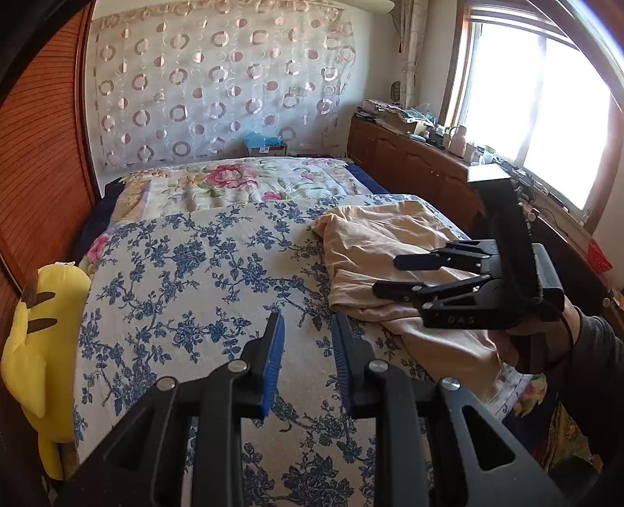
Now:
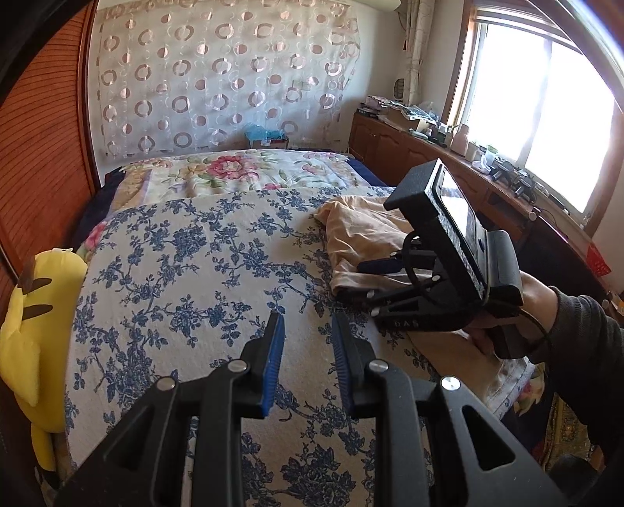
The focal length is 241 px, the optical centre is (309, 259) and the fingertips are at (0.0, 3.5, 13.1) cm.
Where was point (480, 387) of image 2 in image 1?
[478, 392]
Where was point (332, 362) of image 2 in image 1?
[330, 373]
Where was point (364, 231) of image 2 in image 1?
[360, 242]
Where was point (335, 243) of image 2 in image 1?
[332, 255]
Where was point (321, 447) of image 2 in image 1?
[319, 456]
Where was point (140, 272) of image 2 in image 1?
[143, 288]
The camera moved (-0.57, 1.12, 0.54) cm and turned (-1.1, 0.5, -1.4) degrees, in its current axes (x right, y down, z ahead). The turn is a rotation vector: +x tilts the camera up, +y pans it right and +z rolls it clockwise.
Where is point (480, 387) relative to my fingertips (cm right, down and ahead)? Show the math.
In image 1: (478, 392)
Lens distortion: too large to triangulate
Depth: about 18.2 cm
Right of the camera: about 18.5 cm
Down from the camera: about 13.8 cm
From the fingertips = (right, down, depth) - fingertips = (18.5, 13.8, 18.2) - (0.0, 3.5, 13.1) = (18.5, 10.3, 5.1) cm
Between the fingers? no
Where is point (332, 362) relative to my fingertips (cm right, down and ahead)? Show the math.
In image 1: (330, 373)
Lens distortion: small
Without the rotation = (330, 373) rotated by (1.1, -0.5, 1.4) degrees = (325, 368)
Disparity in x = 325 - 332 = -7 px, too small to triangulate
Depth: about 20.5 cm
Right of the camera: about 2.1 cm
Down from the camera: about 9.4 cm
From the fingertips = (right, down, depth) - fingertips = (2.1, 9.4, 20.5) - (0.0, 3.5, 13.1) = (2.1, 5.9, 7.4) cm
Between the fingers? no
